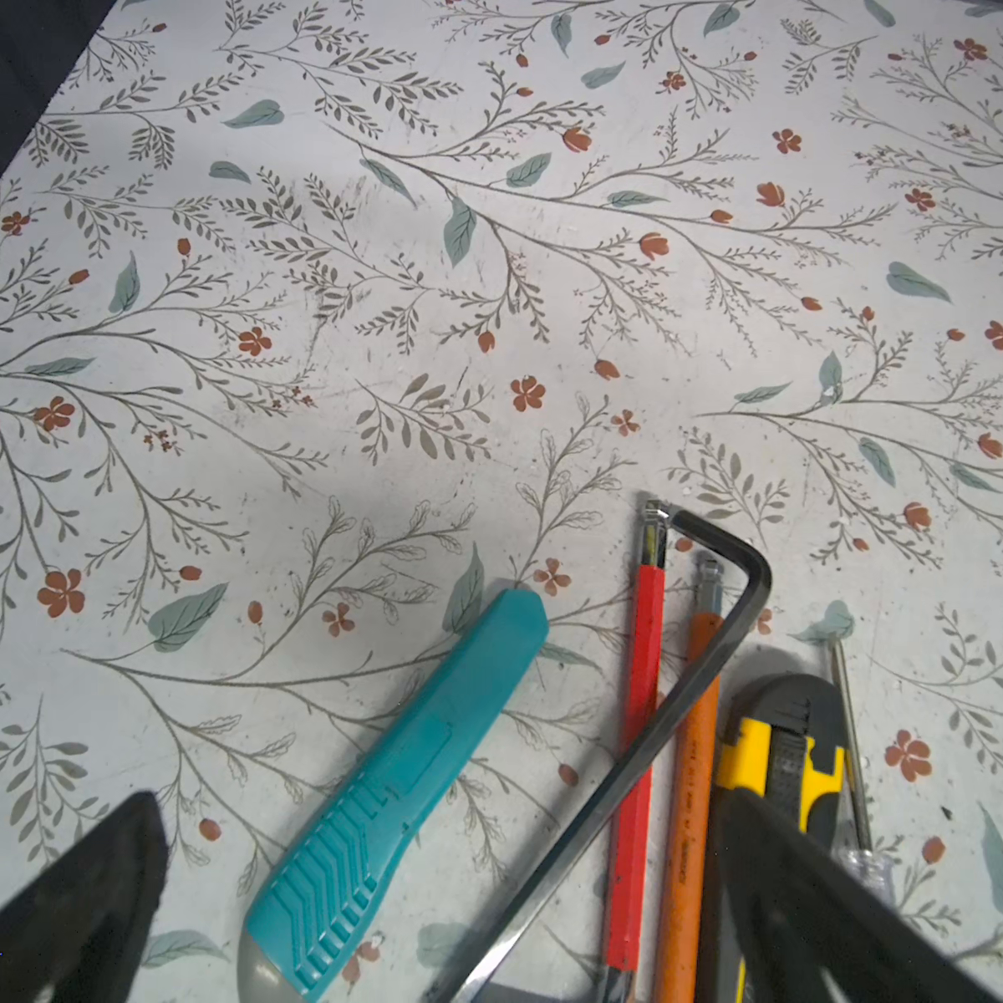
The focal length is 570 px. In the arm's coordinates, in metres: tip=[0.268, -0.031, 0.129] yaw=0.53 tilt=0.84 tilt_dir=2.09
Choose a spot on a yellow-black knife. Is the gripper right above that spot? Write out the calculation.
Yellow-black knife: at (782, 746)
Where the gripper would land: (429, 783)
Offset right in the picture: about 0.123 m
Offset up in the picture: about 0.010 m
Picture right, in the arm's axes = (cos(yaw), sin(yaw)) = (cos(0.53), sin(0.53)) = (0.863, 0.506)
Picture up, in the arm's axes = (-sin(yaw), cos(yaw)) = (-0.506, 0.863)
Move = offset right * picture right + offset up * picture up = 0.123 * (0.863, 0.506) + 0.010 * (-0.506, 0.863) = (0.101, 0.071) m
Goal = tip + move = (0.268, -0.031) + (0.101, 0.071) = (0.369, 0.040) m
Distance to move = sqrt(0.101^2 + 0.071^2) = 0.123 m
Lined up (within 0.02 m)? 0.123 >= 0.02, so no
